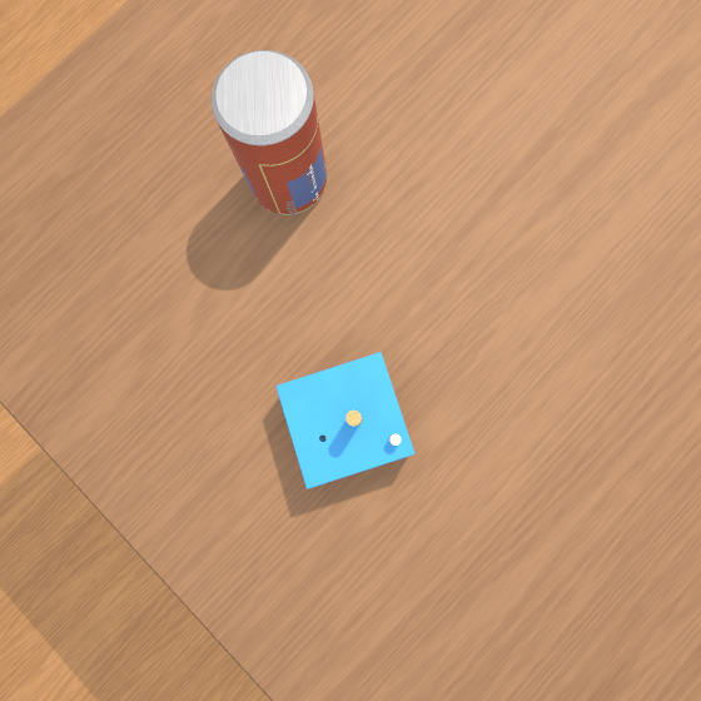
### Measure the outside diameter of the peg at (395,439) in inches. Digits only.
0.3

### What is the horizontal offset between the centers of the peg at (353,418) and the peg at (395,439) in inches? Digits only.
1.3

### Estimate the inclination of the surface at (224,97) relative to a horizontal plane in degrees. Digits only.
0

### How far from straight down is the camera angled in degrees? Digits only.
8

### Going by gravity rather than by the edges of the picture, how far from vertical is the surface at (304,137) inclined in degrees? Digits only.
0

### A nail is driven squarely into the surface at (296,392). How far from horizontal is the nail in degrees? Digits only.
90

